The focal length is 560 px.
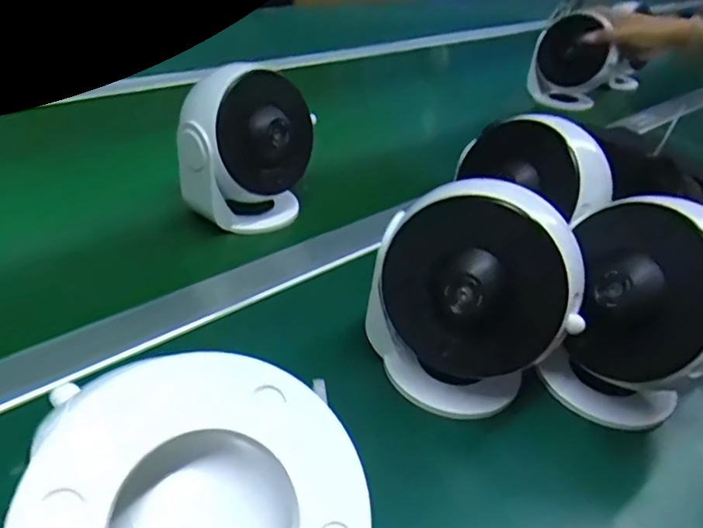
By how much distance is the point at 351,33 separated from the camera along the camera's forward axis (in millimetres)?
2122

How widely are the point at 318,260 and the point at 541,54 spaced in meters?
0.489

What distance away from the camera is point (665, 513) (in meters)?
0.306

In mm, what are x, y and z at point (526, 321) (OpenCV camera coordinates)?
(90, 30, 290)

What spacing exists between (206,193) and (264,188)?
0.045m

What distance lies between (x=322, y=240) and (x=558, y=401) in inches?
10.56

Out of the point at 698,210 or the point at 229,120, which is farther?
the point at 229,120

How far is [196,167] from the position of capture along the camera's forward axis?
0.433 metres

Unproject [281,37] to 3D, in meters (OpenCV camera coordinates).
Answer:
(-0.273, -0.879, 2.190)

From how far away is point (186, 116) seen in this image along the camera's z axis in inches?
16.74

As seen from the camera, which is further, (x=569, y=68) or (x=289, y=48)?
(x=289, y=48)

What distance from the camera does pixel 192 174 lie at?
0.442 metres

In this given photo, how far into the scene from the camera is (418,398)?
0.334 meters

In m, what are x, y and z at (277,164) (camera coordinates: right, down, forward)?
(-0.059, -0.080, 0.450)

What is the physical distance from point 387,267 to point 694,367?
16.3 cm

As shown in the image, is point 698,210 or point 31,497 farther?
point 698,210

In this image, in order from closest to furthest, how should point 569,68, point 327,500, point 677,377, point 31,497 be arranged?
point 31,497 < point 327,500 < point 677,377 < point 569,68

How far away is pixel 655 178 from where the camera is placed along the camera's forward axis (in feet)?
1.473

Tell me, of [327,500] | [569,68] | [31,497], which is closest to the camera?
[31,497]

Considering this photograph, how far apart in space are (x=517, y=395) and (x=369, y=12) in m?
1.974

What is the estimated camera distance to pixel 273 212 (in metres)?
0.489

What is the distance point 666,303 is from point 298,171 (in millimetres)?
295

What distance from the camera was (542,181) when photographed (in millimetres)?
377
